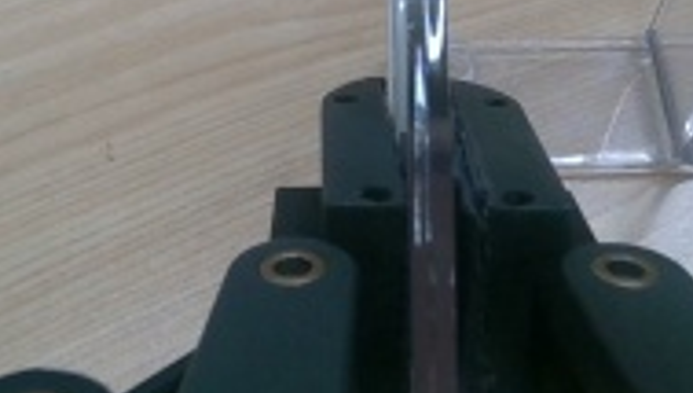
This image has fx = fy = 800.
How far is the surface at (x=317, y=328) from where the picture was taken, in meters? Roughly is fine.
0.07 meters
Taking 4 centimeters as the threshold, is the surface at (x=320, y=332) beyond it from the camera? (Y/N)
Y
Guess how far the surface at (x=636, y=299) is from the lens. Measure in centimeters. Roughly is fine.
7 centimeters
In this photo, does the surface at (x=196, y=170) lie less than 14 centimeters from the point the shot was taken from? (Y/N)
N
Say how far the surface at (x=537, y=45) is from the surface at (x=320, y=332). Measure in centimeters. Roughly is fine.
20 centimeters
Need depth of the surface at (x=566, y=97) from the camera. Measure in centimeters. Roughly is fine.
24 centimeters
